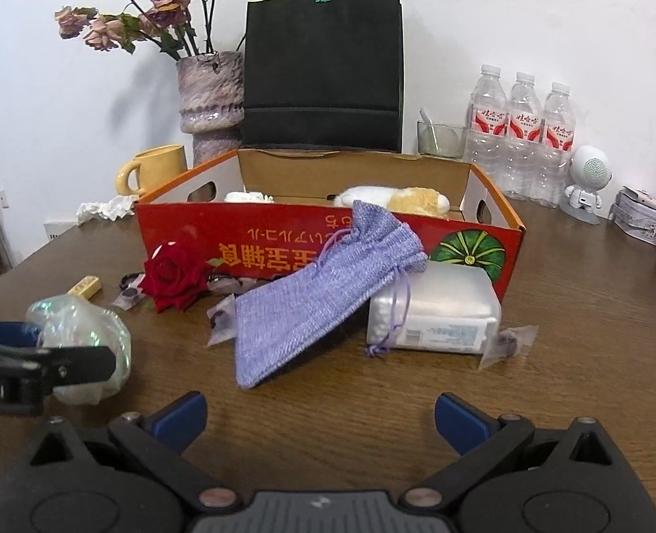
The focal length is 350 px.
Which one is deeper in the image, the white packet at pixel (439, 309) or the surface at (575, 298)?

surface at (575, 298)

What distance separates the surface at (91, 507) from the camera? Answer in inches.

1.5

Give the depth of the surface at (336, 278) relative to the camera. Answer in inches.

8.3

how far away is the surface at (256, 274) from the camera in this shot
Answer in inches.

11.6

The surface at (249, 305) is how far from the camera? Answer in inches.

9.9

